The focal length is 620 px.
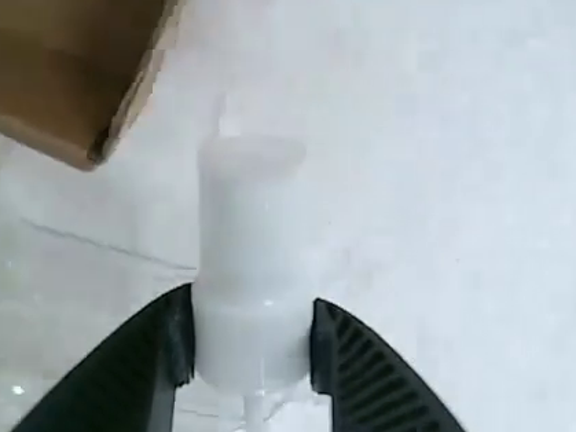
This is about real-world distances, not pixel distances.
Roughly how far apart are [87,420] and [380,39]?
0.124m

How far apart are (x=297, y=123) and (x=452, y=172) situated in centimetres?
4.8

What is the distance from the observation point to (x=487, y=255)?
0.194 meters

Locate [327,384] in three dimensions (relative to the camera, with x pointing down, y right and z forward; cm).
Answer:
(3.3, 0.8, 12.1)

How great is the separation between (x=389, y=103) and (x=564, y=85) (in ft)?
0.155

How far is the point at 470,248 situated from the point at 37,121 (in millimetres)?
130

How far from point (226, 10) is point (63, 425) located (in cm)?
11.7

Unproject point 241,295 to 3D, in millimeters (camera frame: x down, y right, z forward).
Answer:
(17, -10, 128)

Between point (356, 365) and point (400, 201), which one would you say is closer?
point (356, 365)

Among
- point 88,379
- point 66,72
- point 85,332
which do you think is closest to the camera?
point 88,379

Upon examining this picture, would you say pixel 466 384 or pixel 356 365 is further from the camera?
pixel 466 384

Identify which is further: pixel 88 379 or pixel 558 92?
pixel 558 92

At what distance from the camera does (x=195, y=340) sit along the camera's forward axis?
0.438 feet

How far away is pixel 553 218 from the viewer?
189mm

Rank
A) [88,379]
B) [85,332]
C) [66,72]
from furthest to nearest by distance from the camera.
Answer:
[85,332]
[66,72]
[88,379]

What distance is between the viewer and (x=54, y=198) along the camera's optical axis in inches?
7.53

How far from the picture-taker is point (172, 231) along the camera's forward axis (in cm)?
19.4

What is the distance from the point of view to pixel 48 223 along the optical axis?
19.4 cm

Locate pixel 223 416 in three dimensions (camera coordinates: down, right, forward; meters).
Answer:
(0.072, -0.023, 0.220)

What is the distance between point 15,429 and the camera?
90 millimetres

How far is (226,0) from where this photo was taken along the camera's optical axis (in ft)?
0.553

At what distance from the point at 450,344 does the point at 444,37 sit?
0.098m

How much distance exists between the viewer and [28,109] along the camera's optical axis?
0.128 meters
